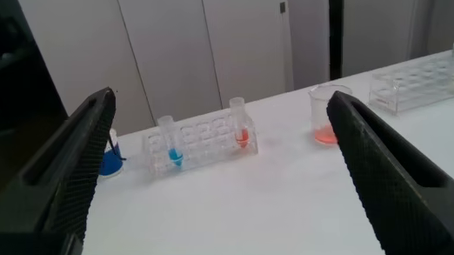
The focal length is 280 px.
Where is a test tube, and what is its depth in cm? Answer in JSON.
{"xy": [171, 135], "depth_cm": 58.4}
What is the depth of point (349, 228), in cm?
40.1
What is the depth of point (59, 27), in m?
1.246
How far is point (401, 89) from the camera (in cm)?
63.6
